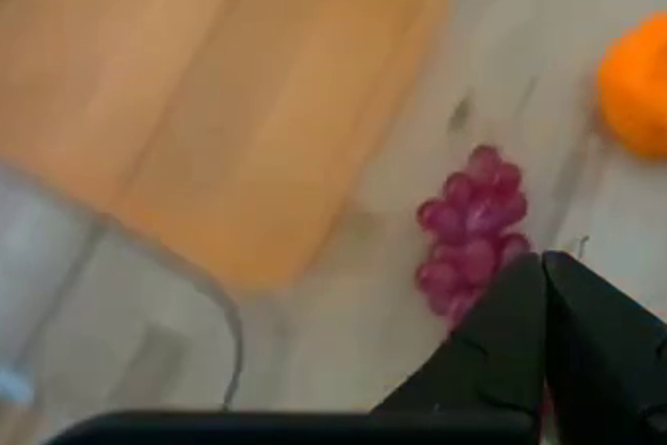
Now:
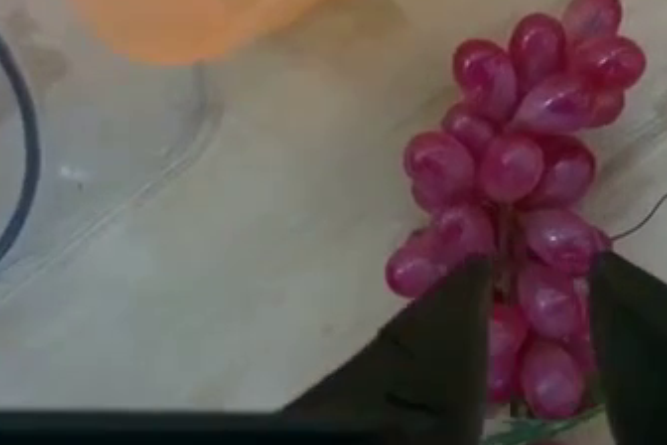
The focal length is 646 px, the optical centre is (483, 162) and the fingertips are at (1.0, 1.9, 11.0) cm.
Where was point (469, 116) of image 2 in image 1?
[442, 244]
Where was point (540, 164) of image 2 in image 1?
[491, 251]
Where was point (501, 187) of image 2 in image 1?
[476, 272]
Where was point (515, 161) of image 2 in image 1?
[476, 250]
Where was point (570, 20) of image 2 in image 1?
[471, 168]
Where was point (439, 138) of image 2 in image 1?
[430, 263]
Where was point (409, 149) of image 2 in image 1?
[415, 276]
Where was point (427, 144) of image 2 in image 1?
[425, 269]
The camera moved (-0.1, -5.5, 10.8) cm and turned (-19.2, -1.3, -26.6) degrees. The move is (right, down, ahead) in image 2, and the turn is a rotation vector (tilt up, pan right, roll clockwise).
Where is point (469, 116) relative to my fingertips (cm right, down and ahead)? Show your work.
Same point in image 1: (442, 244)
Lens distortion: small
With the camera's turn undone = (442, 244) rotated by (19.2, 1.3, 26.6) degrees = (473, 9)
Disparity in y = 9 - 116 = -107 px
Pixels from centre = 9 - 162 = -153 px
Depth = (focal length × move down - pixels from centre × move ahead) / disparity = (646 × (-5.5) - (-153) × 10.8) / (-107) = (-3553 - (-1652.4)) / (-107) = -1900.6 / (-107) = 17.8 cm
Right of the camera = (x - centre x) × depth / focal length = (469 - 483) × 17.8 / 646 = -0.4 cm
Down from the camera = (y - centre y) × depth / focal length = (116 - 162) × 17.8 / 646 = -1.3 cm
From the fingertips = (right, down, depth) - fingertips = (-0.4, -1.3, 17.8) - (1.0, 1.9, 11.0) = (-1.4, -3.2, 6.8) cm
Between the fingers? no
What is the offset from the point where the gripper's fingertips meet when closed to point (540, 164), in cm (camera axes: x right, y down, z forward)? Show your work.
Same point in image 1: (491, 251)
Lens distortion: small
With the camera's turn undone = (491, 251) rotated by (19.2, 1.3, 26.6) degrees = (514, 38)
Disparity in y = 38 - 164 = -126 px
Pixels from centre = 38 - 162 = -124 px
Depth = (focal length × move down - pixels from centre × move ahead) / disparity = (646 × (-5.5) - (-124) × 10.8) / (-126) = (-3553 - (-1339.2)) / (-126) = -2213.8 / (-126) = 17.6 cm
Right of the camera = (x - centre x) × depth / focal length = (540 - 483) × 17.6 / 646 = 1.6 cm
Down from the camera = (y - centre y) × depth / focal length = (164 - 162) × 17.6 / 646 = 0.1 cm
From the fingertips = (right, down, depth) - fingertips = (1.6, 0.1, 17.6) - (1.0, 1.9, 11.0) = (0.6, -1.8, 6.6) cm
Between the fingers? no
